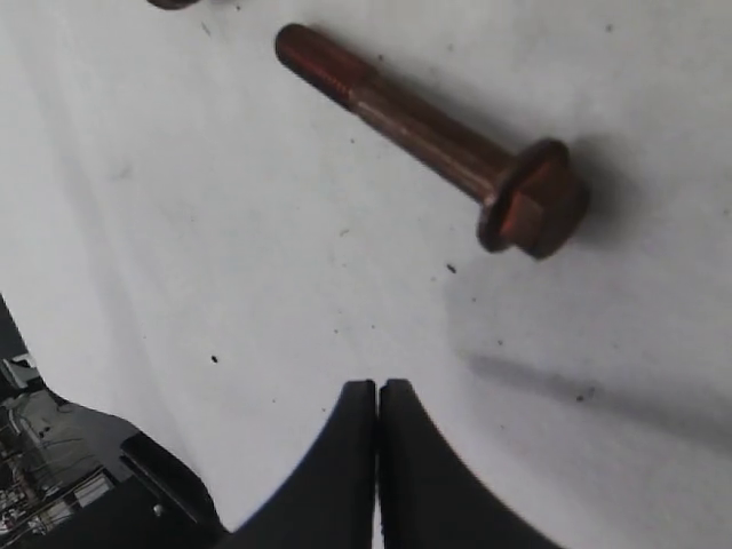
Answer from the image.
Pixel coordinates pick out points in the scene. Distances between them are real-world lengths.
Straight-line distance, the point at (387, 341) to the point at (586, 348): 6cm.
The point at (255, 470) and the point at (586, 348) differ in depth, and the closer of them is the point at (586, 348).
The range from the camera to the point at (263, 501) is 26cm.
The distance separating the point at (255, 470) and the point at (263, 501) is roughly 2cm.
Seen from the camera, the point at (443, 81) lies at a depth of 10cm.
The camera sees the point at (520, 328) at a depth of 11cm.
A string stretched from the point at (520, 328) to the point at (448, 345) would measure 2cm.
